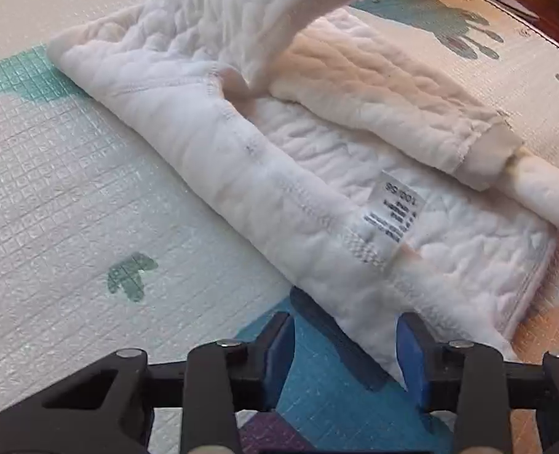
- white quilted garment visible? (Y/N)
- Y
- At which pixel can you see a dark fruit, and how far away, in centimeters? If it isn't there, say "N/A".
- N/A
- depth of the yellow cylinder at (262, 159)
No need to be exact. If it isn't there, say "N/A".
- N/A
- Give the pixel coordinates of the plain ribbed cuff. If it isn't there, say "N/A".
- (491, 155)
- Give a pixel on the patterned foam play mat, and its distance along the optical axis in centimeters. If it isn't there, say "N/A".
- (6, 166), 22 cm
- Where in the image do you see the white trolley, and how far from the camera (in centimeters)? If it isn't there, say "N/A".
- N/A
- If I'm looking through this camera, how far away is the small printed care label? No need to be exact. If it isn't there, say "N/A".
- Depth: 24 cm.
